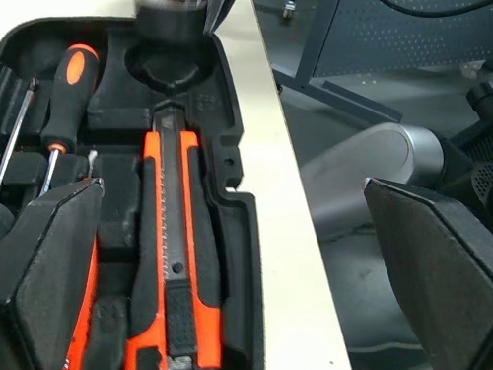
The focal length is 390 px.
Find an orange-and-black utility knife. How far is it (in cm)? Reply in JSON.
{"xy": [174, 345], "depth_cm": 14.6}
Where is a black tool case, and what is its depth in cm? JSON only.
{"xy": [0, 301], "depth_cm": 5.7}
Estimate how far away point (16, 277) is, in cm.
6.1
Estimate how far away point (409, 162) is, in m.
0.371
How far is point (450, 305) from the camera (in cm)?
7.0
